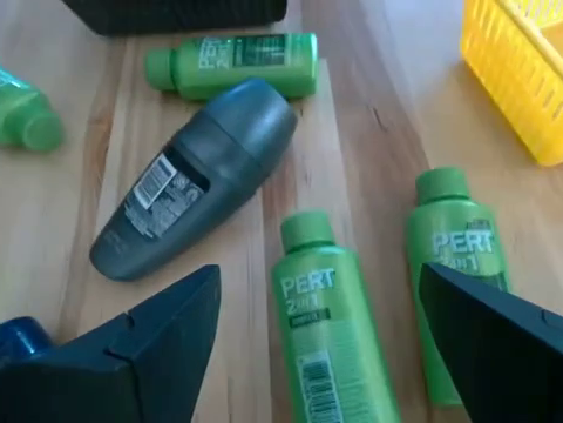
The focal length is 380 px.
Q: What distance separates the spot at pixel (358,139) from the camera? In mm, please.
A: 207 mm.
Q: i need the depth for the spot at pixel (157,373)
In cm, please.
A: 6.6 cm.
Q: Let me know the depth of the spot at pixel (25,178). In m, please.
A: 0.216 m.
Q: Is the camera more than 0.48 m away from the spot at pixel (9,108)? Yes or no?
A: No.
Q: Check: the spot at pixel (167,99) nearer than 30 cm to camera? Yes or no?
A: Yes.
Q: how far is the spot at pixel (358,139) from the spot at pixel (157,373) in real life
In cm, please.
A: 16.9 cm.
